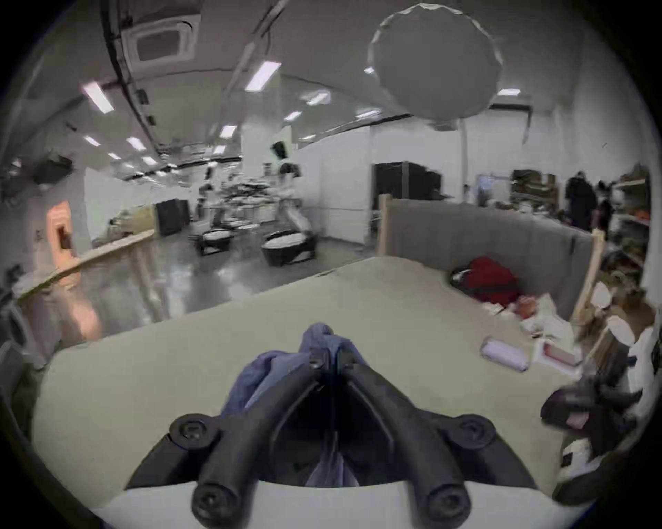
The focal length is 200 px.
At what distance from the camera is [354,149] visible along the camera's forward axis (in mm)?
2483

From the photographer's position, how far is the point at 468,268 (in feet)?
2.327

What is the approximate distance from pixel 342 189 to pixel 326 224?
703mm

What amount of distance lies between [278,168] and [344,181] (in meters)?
1.130

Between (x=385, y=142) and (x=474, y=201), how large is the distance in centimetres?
390.8

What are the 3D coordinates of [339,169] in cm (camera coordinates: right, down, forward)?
(12.7, -148.3, 280.6)

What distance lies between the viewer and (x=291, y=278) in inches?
81.47

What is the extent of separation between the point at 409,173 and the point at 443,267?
350.7 cm

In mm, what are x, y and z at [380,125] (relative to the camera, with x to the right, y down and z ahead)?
(1929, -5429, 6223)

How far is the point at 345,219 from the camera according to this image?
2.995 meters

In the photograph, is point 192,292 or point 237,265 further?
point 237,265

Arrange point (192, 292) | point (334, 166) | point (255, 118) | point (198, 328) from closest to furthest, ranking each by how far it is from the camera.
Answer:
point (198, 328)
point (192, 292)
point (334, 166)
point (255, 118)

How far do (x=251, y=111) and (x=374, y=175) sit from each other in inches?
158.21

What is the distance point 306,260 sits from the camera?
99.23 inches

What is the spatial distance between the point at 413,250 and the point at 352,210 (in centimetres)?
198.9

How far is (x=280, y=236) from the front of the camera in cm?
242.6

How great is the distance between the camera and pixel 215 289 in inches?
72.95

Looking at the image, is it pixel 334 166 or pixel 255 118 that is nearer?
pixel 334 166

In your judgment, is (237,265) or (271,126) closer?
(237,265)

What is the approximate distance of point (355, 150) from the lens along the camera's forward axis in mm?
2477

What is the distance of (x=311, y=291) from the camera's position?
826 millimetres

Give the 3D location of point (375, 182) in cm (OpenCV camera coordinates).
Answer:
(102.4, -191.9, 422.4)

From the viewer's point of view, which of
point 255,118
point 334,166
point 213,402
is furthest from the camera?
point 255,118
